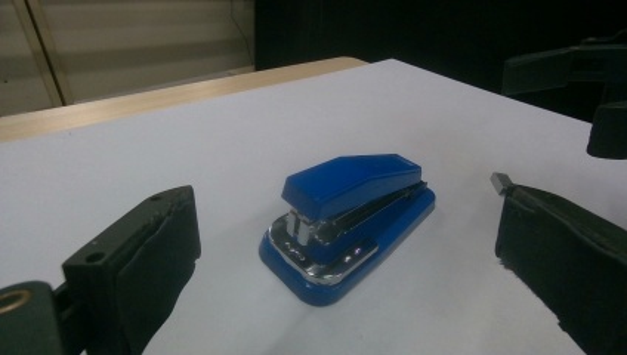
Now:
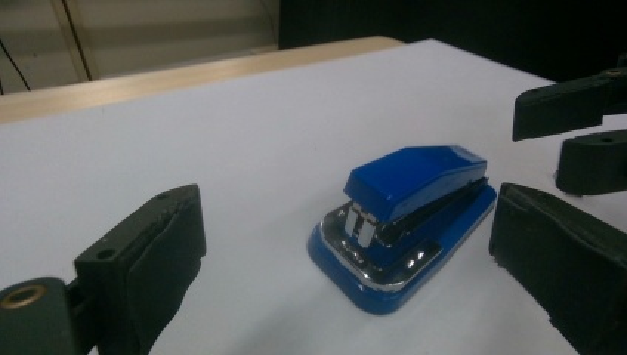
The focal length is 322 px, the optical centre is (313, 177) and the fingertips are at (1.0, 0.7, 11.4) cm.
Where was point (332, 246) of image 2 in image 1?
[279, 248]
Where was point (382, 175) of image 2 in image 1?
[313, 180]
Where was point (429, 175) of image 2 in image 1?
[357, 179]
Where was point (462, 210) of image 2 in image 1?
[400, 212]
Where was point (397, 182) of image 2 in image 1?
[326, 186]
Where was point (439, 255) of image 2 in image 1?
[376, 251]
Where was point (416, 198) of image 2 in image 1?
[344, 200]
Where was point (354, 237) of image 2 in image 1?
[294, 237]
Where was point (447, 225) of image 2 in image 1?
[385, 225]
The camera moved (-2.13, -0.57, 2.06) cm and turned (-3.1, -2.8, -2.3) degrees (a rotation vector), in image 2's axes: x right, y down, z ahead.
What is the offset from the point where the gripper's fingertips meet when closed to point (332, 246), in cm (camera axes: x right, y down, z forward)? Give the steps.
Same point in image 1: (279, 248)
Lens distortion: small
With the camera's turn undone = (279, 248) rotated by (3.1, 2.8, 2.3) degrees = (293, 229)
Disparity in x = 293 − 332 = -39 px
Pixels from centre = 293 − 313 = -20 px
Depth = (focal length × move right − pixels from centre × move ahead) ÷ disparity = (322 × (-2.13) − (-20) × 2.06) ÷ (-39) = (-685.86 − (-41.2)) ÷ (-39) = -644.66 ÷ (-39) = 16.5 cm
Right of the camera = (x − centre x) × depth ÷ focal length = (332 − 313) × 16.5 ÷ 322 = 1.0 cm
Down from the camera = (y − centre y) × depth ÷ focal length = (246 − 177) × 16.5 ÷ 322 = 3.5 cm
From the fingertips = (right, down, depth) − fingertips = (1.0, 3.5, 16.5) − (1.0, 0.7, 11.4) = (0.0, 2.8, 5.1) cm
Between the fingers? no
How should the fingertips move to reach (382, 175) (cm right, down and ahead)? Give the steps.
Same point in image 1: (313, 180)
Lens distortion: small
With the camera's turn undone = (313, 180) rotated by (3.1, 2.8, 2.3) degrees = (329, 163)
Disparity in x = 329 − 382 = -53 px
Pixels from centre = 329 − 313 = 16 px
Depth = (focal length × move right − pixels from centre × move ahead) ÷ disparity = (322 × (-2.13) − 16 × 2.06) ÷ (-53) = (-685.86 − 32.96) ÷ (-53) = -718.82 ÷ (-53) = 13.6 cm
Right of the camera = (x − centre x) × depth ÷ focal length = (382 − 313) × 13.6 ÷ 322 = 2.9 cm
Down from the camera = (y − centre y) × depth ÷ focal length = (175 − 177) × 13.6 ÷ 322 = -0.1 cm
From the fingertips = (right, down, depth) − fingertips = (2.9, -0.1, 13.6) − (1.0, 0.7, 11.4) = (1.9, -0.8, 2.2) cm
Between the fingers? no
